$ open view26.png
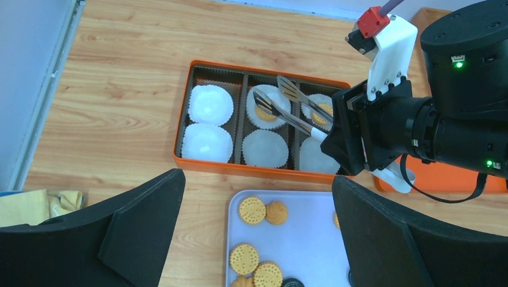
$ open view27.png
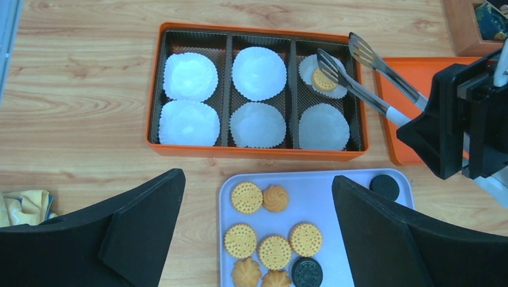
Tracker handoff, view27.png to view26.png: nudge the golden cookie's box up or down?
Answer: Down.
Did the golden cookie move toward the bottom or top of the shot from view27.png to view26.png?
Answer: Bottom.
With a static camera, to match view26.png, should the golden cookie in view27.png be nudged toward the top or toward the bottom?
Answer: Toward the bottom.
